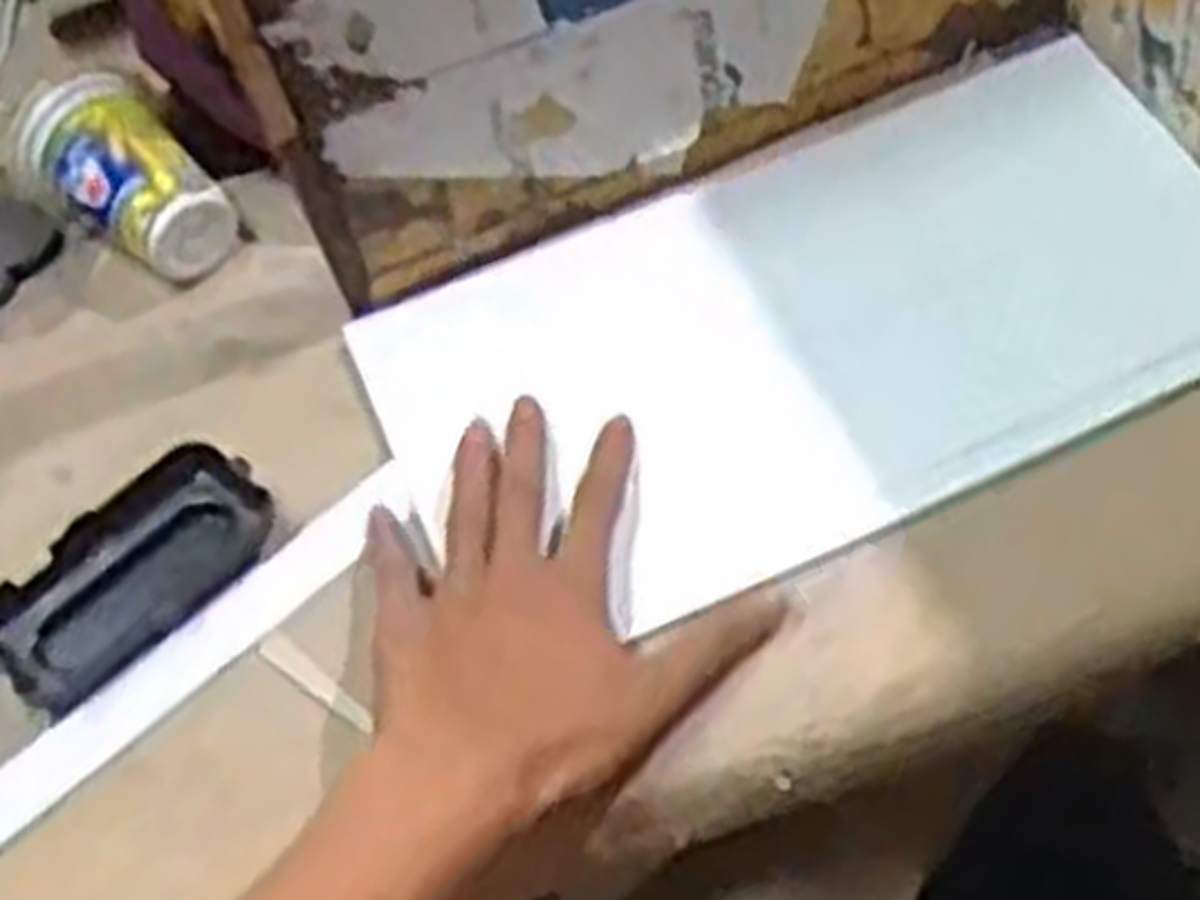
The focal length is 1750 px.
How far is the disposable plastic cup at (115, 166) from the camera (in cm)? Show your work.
Opposite edges: (32, 94), (232, 256)
True size ≈ 10.9 cm
Size in pixels = √((232 − 32)² + (256 − 94)²) = 257 px
Depth = focal length × true size ÷ size in pixels = 1750 × 10.9 ÷ 257 = 74.2 cm
